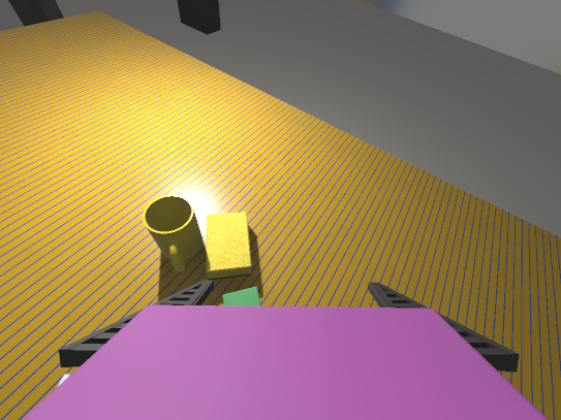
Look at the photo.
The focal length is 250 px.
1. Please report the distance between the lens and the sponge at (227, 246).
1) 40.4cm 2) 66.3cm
1) 40.4cm
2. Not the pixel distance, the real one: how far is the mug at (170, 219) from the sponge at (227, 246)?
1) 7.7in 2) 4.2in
2) 4.2in
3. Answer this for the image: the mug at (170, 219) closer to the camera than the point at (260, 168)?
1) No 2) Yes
2) Yes
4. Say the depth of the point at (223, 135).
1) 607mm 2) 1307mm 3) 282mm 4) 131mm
1) 607mm
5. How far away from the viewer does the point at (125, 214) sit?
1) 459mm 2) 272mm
1) 459mm
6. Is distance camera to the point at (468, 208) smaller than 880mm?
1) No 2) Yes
2) Yes
